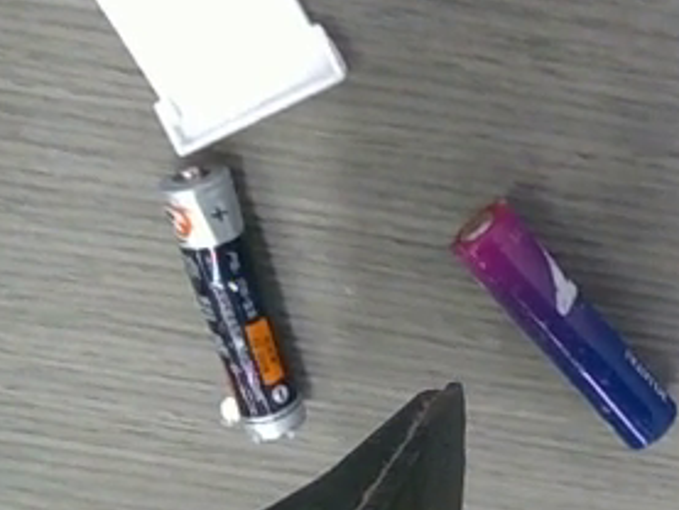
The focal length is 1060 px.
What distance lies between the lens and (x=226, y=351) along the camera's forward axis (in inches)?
6.44

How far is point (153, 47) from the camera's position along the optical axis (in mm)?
155

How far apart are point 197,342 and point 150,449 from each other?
0.077 feet

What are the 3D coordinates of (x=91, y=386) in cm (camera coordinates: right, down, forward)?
(-3.8, 2.1, 18.3)

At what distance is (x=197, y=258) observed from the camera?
0.517 feet

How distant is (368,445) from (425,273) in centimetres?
4.3

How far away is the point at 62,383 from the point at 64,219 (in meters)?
0.029

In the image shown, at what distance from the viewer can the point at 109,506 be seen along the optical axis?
0.193 meters

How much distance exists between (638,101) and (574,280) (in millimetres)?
29

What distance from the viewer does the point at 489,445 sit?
0.173 m

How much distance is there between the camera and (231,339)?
162mm

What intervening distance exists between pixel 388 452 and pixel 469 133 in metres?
0.052

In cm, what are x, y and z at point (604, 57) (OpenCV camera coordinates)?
(3.6, -2.7, 14.2)

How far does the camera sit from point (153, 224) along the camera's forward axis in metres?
0.168

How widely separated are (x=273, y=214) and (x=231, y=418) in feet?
0.124

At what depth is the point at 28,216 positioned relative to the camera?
6.76 inches

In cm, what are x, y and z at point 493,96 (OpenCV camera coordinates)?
(2.2, -2.2, 14.8)

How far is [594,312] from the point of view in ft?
0.501
